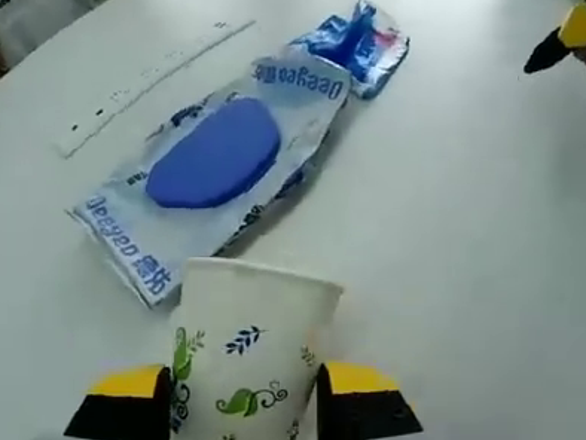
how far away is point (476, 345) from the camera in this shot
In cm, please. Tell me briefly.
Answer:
The z-distance from the camera to point (476, 345) is 14.6 centimeters.
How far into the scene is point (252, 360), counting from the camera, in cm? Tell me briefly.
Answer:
The distance between the lens and point (252, 360) is 8.8 centimeters.
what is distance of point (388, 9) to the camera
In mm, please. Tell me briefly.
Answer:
Relative to the camera, point (388, 9) sits at a depth of 355 millimeters.
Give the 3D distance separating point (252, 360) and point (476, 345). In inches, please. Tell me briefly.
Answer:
The vector from point (252, 360) to point (476, 345) has a length of 5.3 inches.
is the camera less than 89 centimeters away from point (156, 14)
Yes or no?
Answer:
yes
